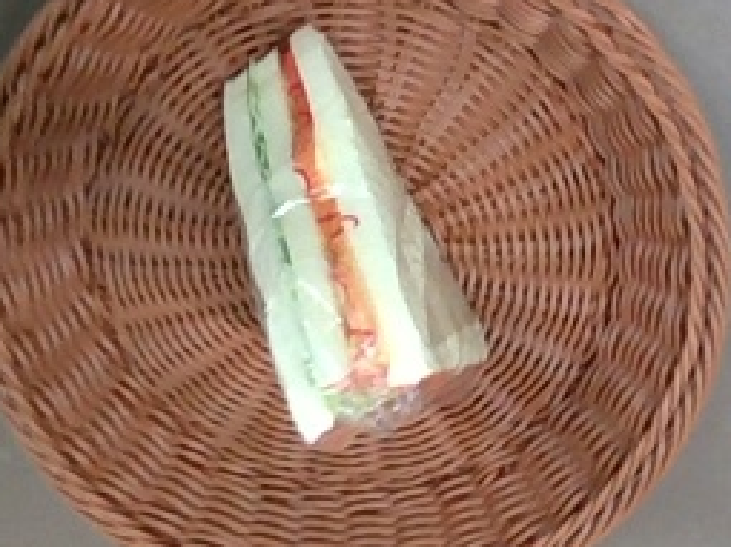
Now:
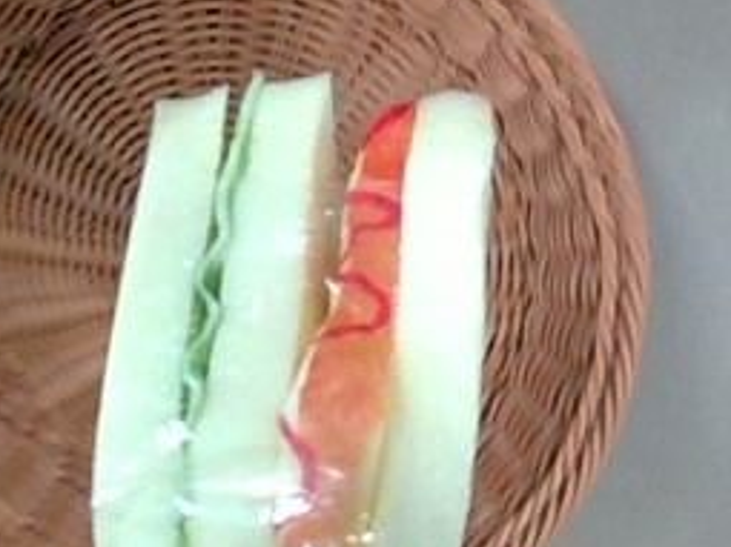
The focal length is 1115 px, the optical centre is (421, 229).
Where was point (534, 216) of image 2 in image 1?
[592, 126]
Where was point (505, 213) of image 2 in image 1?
[566, 133]
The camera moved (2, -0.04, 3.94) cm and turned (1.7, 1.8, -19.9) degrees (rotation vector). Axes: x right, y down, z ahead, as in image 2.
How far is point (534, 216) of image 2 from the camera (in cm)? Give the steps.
Match in image 1: (592, 126)
Lens distortion: small
Without the rotation = (592, 126) rotated by (-1.7, -1.8, 19.9) degrees = (576, 217)
Shift in x = 576 - 534 = 42 px
Pixels from centre = 576 - 421 = 155 px
Depth = (focal length × move right - pixels from centre × move ahead) / shift = (1115 × 2 - 155 × 3.94) / 42 = (2230 - 610.7) / 42 = 1619.3 / 42 = 38.6 cm
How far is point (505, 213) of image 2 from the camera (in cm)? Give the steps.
Match in image 1: (566, 133)
Lens distortion: small
Without the rotation = (566, 133) rotated by (-1.7, -1.8, 19.9) degrees = (549, 215)
Shift in x = 549 - 505 = 44 px
Pixels from centre = 549 - 421 = 128 px
Depth = (focal length × move right - pixels from centre × move ahead) / shift = (1115 × 2 - 128 × 3.94) / 44 = (2230 - 504.32) / 44 = 1725.68 / 44 = 39.2 cm
